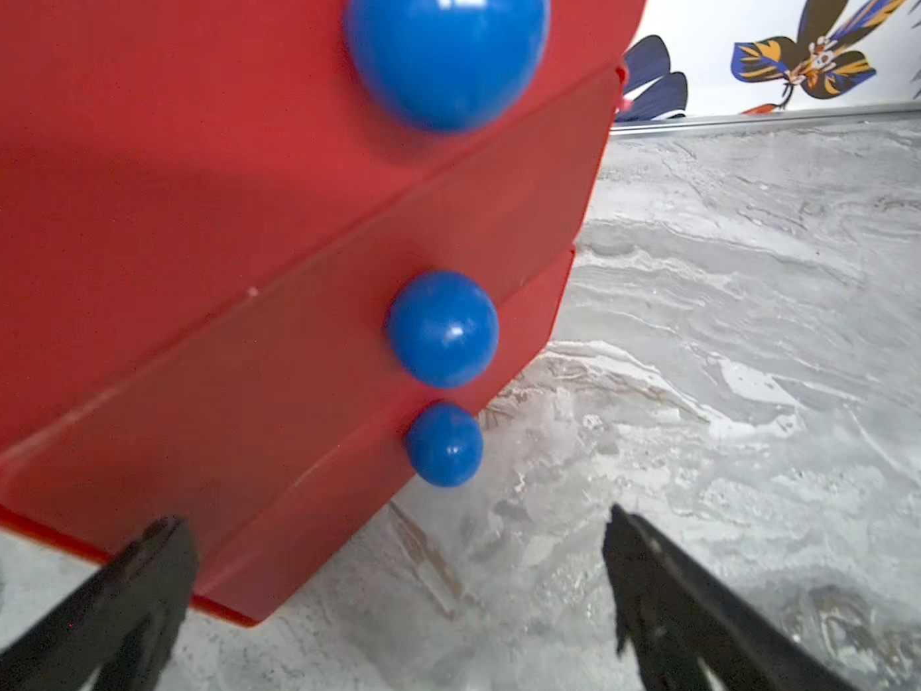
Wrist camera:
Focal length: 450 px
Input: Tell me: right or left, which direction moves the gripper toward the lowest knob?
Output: Right.
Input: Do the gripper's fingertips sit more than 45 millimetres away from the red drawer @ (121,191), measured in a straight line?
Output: Yes.
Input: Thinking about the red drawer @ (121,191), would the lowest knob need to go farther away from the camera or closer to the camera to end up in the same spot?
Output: Closer.
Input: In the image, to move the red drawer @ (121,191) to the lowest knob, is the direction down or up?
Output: Down.
